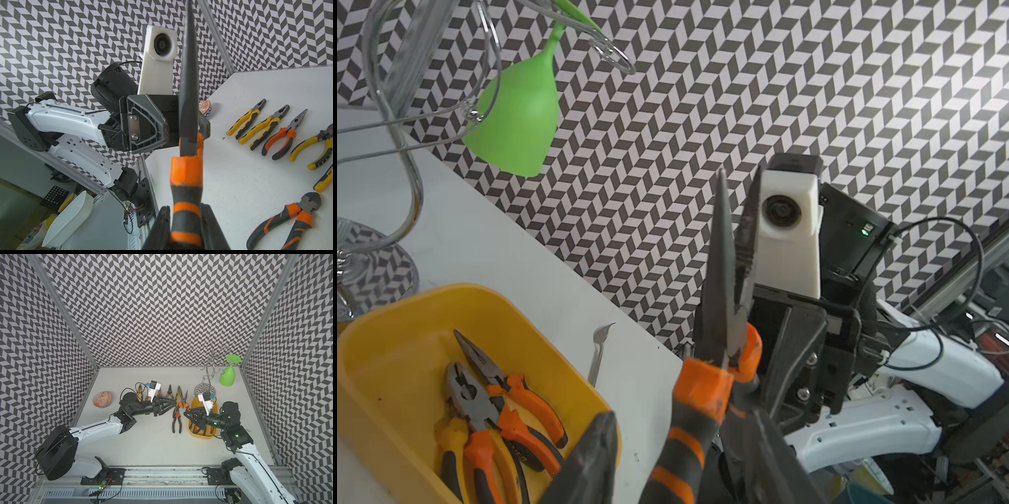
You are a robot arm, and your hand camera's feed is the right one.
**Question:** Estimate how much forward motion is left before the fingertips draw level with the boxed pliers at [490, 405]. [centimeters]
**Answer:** Approx. 15.4 centimeters.

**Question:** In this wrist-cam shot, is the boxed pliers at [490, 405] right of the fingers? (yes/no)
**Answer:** No

